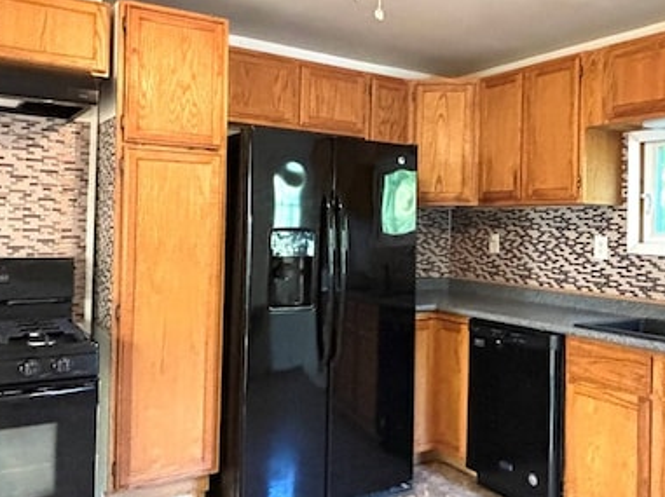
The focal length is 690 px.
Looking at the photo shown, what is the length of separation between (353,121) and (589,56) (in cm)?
128

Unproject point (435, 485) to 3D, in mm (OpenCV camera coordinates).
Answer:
(512, 1165, 3405)

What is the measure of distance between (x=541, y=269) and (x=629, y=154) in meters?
0.83

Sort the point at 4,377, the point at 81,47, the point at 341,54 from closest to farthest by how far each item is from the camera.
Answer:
the point at 4,377 < the point at 81,47 < the point at 341,54

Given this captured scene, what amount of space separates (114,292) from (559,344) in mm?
1838

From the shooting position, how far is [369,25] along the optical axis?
11.2 feet

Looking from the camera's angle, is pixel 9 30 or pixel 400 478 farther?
pixel 400 478

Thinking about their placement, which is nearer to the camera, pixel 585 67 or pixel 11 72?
pixel 11 72

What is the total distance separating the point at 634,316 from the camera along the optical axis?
3.21 m

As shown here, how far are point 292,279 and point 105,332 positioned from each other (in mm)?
784

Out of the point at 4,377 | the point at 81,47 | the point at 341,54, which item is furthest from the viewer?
the point at 341,54

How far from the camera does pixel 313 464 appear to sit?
3011 mm

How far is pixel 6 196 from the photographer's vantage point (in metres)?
2.97

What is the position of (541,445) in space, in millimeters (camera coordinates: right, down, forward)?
(914, 857, 2964)

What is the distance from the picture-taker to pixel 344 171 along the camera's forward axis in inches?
119

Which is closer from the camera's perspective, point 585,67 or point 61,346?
point 61,346

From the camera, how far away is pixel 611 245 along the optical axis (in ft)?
11.2

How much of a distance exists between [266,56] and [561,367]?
2.06 m

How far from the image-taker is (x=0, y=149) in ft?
9.68

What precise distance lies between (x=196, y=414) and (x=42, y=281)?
84cm

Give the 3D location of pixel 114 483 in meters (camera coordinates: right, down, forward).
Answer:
(-0.85, 0.92, 2.83)

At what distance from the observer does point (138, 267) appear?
282 centimetres

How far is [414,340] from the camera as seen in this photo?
3.30 metres
